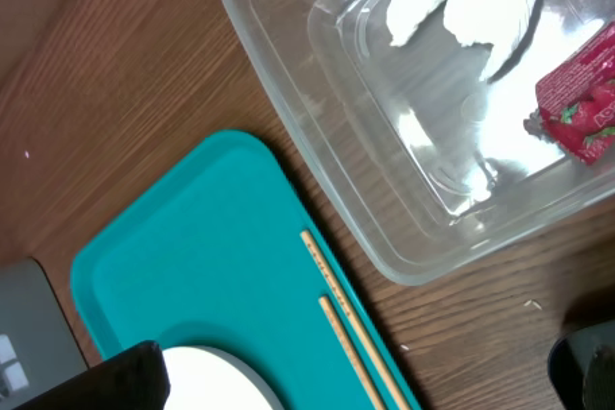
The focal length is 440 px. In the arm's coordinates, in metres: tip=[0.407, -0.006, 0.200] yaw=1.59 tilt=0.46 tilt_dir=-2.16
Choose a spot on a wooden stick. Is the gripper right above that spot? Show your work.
Wooden stick: pixel (333, 283)
Going straight down, the gripper lands at: (495, 209)
Offset right in the image ≈ -0.114 m
Offset up in the image ≈ -0.065 m
Image right, in the arm's axes = (cos(yaw), sin(yaw)) = (cos(1.59), sin(1.59)) = (-0.019, 1.000)
Image up, in the arm's axes = (-sin(yaw), cos(yaw)) = (-1.000, -0.019)
Move = offset right · image right + offset up · image up = -0.114 · (-0.019, 1.000) + (-0.065) · (-1.000, -0.019) = (0.067, -0.113) m
Target = tip + move = (0.407, -0.006) + (0.067, -0.113) = (0.474, -0.119) m
Length of the move = √(0.067² + (-0.113)²) = 0.131 m
Lined up (within 0.02 m)? 0.131 ≥ 0.02, so no
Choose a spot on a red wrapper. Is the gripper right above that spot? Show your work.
Red wrapper: pixel (595, 92)
Going straight down, the gripper lands at: (495, 209)
Offset right in the image ≈ 0.050 m
Offset up in the image ≈ 0.070 m
Image right, in the arm's axes = (cos(yaw), sin(yaw)) = (cos(1.59), sin(1.59)) = (-0.019, 1.000)
Image up, in the arm's axes = (-sin(yaw), cos(yaw)) = (-1.000, -0.019)
Move = offset right · image right + offset up · image up = 0.050 · (-0.019, 1.000) + 0.070 · (-1.000, -0.019) = (-0.071, 0.049) m
Target = tip + move = (0.407, -0.006) + (-0.071, 0.049) = (0.336, 0.043) m
Length of the move = √((-0.071)² + 0.049²) = 0.086 m
Lined up (within 0.02 m)? 0.086 ≥ 0.02, so no
